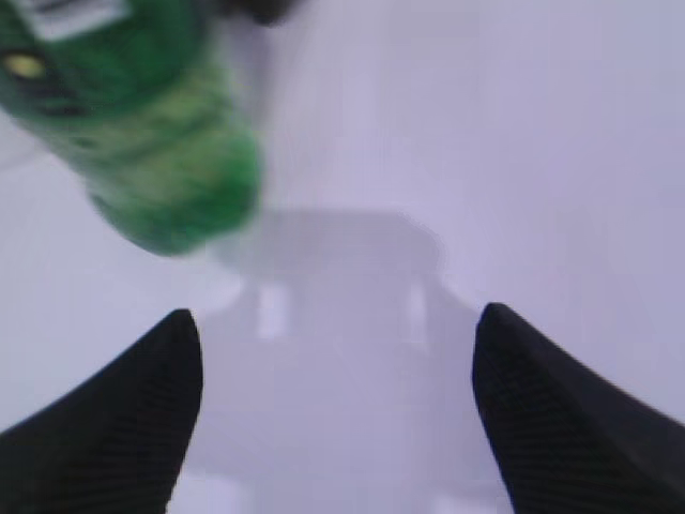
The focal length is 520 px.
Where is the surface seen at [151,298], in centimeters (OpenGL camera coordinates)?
(-6.5, -2.0, -17.7)

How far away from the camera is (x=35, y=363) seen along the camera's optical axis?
16.8cm

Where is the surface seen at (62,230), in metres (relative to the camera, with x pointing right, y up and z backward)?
(-0.105, 0.003, -0.198)

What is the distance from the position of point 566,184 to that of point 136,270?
0.15 meters

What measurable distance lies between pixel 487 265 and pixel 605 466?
0.345ft

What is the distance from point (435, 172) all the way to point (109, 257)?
0.399 ft

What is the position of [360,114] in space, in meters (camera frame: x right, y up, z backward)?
(0.006, 0.050, -0.214)

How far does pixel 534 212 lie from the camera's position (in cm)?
18.0

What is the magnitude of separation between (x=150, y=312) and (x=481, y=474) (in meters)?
0.11

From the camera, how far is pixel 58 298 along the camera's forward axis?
0.18 metres

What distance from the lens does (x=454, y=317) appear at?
6.37 inches

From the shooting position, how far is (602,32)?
0.24 m

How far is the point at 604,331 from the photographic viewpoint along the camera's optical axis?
0.15 m

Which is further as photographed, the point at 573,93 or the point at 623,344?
the point at 573,93

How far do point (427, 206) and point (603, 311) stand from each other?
0.212ft

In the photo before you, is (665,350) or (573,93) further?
(573,93)

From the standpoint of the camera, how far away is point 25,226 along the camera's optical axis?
0.20 metres

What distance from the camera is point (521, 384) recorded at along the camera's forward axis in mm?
91

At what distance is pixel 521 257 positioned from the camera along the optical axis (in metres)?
0.17
